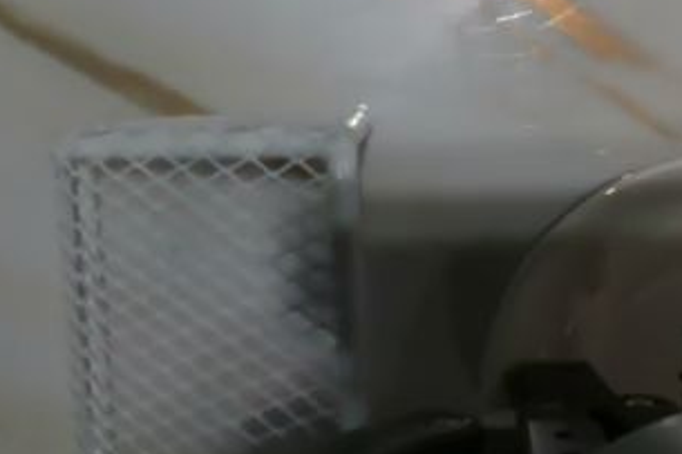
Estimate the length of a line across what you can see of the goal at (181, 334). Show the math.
Physical size ≈ 6.1 cm
Endpoints: (72, 340), (345, 325)
Apparent size = √((345 − 72)² + (340 − 325)²) = 273 px
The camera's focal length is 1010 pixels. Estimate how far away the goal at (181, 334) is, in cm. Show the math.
Depth = focal length × physical size / apparent size = 1010 × 6.1 / 273 = 22.6 cm
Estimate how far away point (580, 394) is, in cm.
14.1
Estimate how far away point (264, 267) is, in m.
0.223
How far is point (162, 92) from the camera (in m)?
0.221
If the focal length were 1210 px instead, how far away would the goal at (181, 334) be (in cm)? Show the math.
Depth = focal length × physical size / apparent size = 1210 × 6.1 / 273 = 27.0 cm
